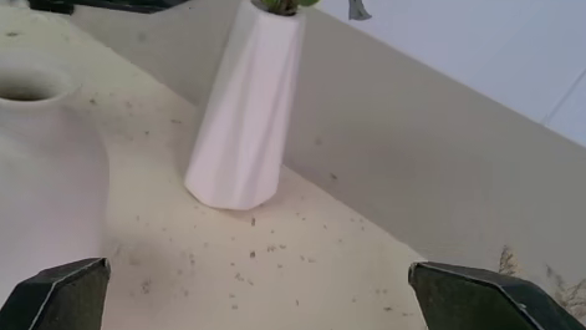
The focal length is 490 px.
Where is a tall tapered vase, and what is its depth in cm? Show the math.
Pixel: (238, 152)
Endpoints: (223, 208), (279, 16)
Span in the image = sqrt((279 - 223)^2 + (208 - 16)^2) = 200 px
Real span: about 14.0 cm
Depth = focal length * real span / span in the image = 490 * 14.0 / 200 = 34.3 cm
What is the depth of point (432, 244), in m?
0.419
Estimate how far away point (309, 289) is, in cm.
34.8
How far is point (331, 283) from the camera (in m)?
0.358
